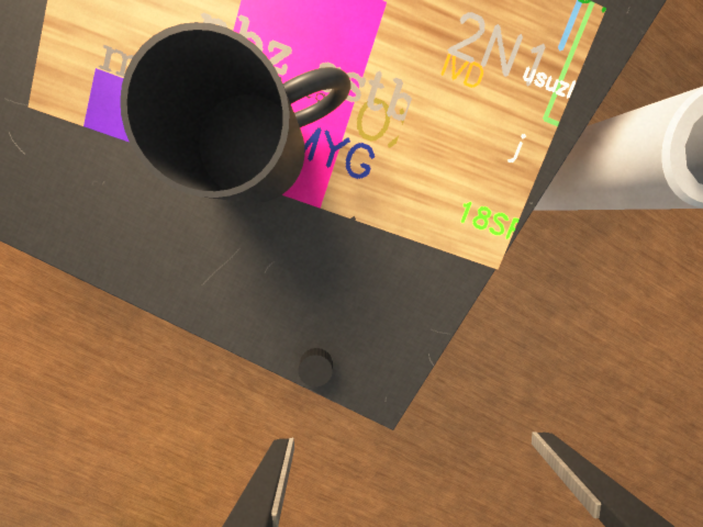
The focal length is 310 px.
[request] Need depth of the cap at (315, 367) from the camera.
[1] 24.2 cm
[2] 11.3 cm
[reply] 1
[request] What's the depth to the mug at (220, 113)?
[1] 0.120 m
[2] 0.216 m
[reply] 2
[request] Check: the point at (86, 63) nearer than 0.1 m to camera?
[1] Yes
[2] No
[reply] 2
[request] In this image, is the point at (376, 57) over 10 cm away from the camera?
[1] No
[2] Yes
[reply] 2
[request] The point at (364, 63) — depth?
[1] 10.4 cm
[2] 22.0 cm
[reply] 2
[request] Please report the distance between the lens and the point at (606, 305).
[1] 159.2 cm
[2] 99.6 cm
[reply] 2
